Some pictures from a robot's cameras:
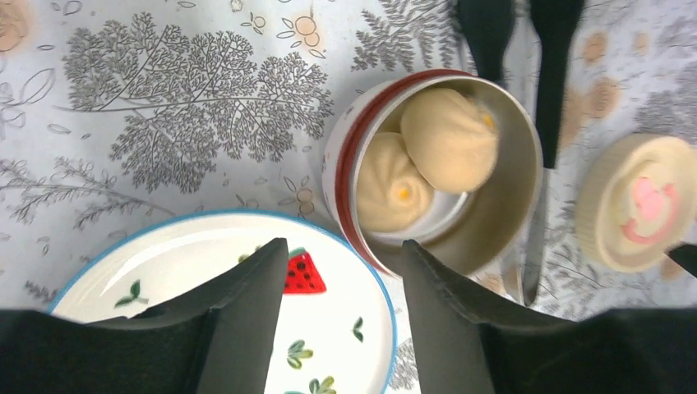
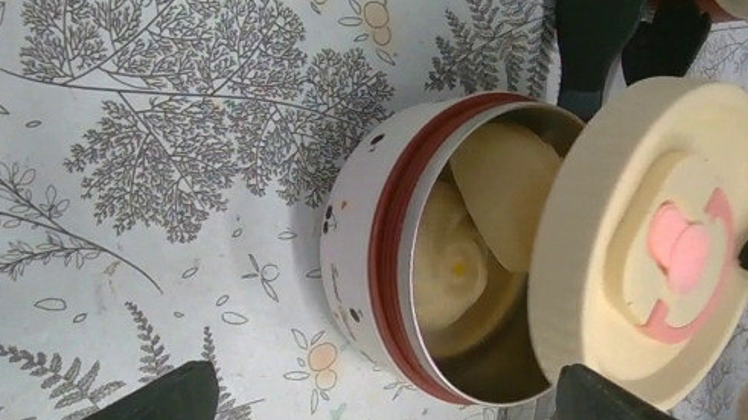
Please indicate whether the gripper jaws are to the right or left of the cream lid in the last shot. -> Left.
